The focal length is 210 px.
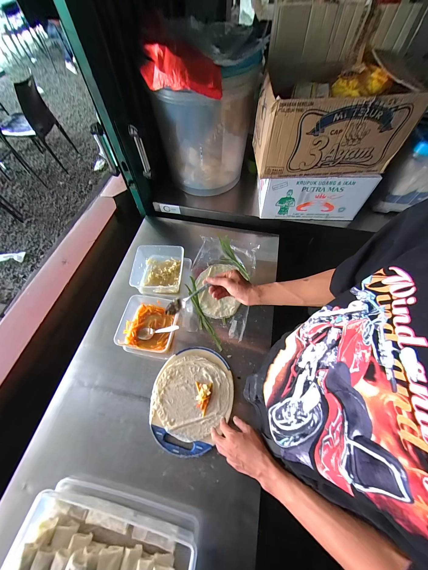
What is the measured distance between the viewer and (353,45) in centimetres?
60.9

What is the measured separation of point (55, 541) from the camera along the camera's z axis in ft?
1.480

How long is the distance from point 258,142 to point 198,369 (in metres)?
0.713

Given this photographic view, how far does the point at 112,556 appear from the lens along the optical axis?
17.07 inches

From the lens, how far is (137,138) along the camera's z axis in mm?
706

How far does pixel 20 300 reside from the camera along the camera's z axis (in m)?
0.748

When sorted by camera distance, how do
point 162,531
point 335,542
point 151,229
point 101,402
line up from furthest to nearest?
point 151,229
point 101,402
point 162,531
point 335,542

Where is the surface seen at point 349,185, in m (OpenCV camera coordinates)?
(0.463, -0.342, 0.733)

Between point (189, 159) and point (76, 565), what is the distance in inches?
43.77

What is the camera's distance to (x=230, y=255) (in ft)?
2.755

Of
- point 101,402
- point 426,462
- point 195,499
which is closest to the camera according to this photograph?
point 426,462

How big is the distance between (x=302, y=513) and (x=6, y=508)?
0.654m

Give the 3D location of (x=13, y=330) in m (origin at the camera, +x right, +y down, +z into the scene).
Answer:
(-0.689, 0.156, 0.737)

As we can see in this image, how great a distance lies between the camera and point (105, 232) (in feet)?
3.366

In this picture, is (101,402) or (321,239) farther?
(321,239)

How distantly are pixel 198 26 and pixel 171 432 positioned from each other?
47.50 inches

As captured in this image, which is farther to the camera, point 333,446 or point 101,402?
point 101,402

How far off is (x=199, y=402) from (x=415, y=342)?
52.2 cm

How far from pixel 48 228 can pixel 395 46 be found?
274.8 centimetres

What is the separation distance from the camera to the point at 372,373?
0.229 m

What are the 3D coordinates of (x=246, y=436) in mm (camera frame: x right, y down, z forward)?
(70, 330, 464)

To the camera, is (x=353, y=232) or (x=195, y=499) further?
(x=353, y=232)

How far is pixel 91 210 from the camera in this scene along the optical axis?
97.0 cm
